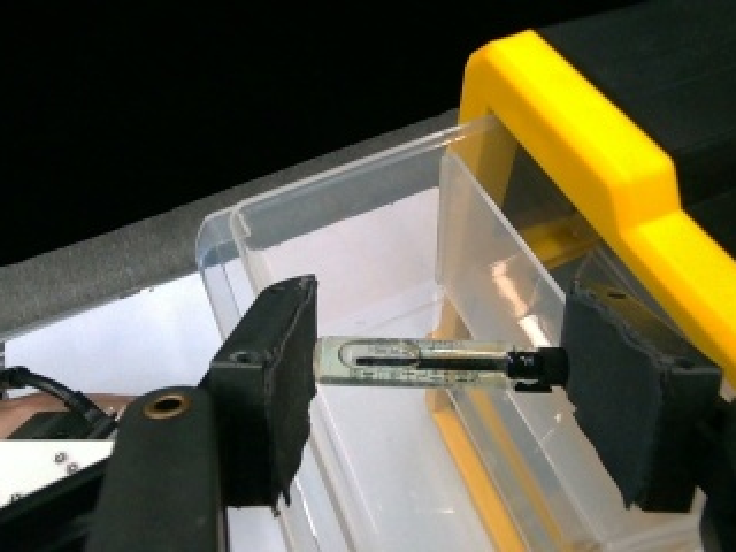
Estimate how far the open drawer at column 364, row 242 lies from the surface at column 592, row 364 in the physical scene. I need it in millimeters. Tell me briefly.
Straight line: 103 mm.
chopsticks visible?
No
